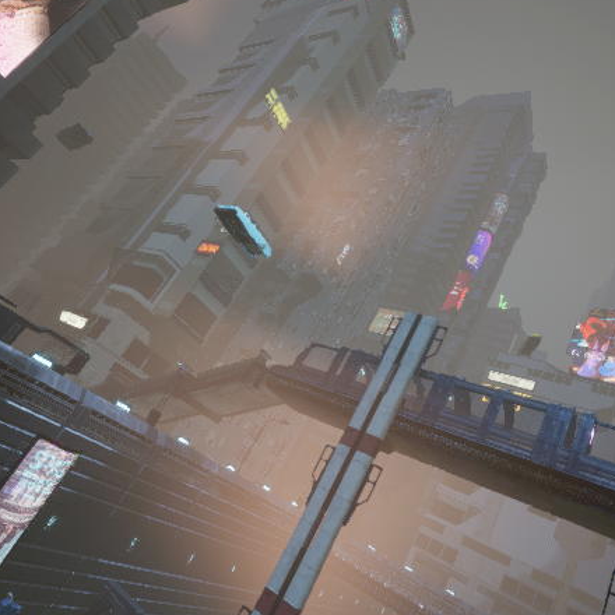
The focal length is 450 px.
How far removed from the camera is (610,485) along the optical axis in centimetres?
1829

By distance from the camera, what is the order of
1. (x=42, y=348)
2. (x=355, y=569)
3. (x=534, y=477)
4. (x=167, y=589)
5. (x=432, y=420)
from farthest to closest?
(x=42, y=348)
(x=355, y=569)
(x=167, y=589)
(x=432, y=420)
(x=534, y=477)

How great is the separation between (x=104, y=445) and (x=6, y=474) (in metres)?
4.85

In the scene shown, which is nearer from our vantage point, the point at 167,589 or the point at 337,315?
the point at 167,589

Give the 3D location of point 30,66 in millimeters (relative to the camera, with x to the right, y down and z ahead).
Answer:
(-17293, -14915, 30637)

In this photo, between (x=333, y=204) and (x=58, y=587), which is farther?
(x=333, y=204)

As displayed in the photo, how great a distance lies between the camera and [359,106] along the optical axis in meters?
66.7

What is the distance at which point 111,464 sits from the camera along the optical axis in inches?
1039

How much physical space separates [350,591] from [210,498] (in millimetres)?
33806

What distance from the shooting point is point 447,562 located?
74344 mm

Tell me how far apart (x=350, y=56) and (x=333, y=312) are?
35.2 metres

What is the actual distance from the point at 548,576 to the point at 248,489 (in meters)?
61.8

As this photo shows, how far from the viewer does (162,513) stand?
2972cm

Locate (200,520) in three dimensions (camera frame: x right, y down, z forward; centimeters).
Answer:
(-793, 1599, 3250)

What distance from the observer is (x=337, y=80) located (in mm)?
62322

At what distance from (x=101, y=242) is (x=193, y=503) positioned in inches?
1482

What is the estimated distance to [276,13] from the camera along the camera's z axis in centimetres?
7982

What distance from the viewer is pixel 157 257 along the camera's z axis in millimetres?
50302

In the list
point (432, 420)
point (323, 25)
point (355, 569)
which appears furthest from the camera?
point (323, 25)

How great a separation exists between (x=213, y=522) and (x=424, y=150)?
6705 centimetres

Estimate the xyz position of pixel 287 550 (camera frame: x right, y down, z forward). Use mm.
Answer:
(-1002, 12317, 21665)

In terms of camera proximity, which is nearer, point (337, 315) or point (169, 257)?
point (169, 257)

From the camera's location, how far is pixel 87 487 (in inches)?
999
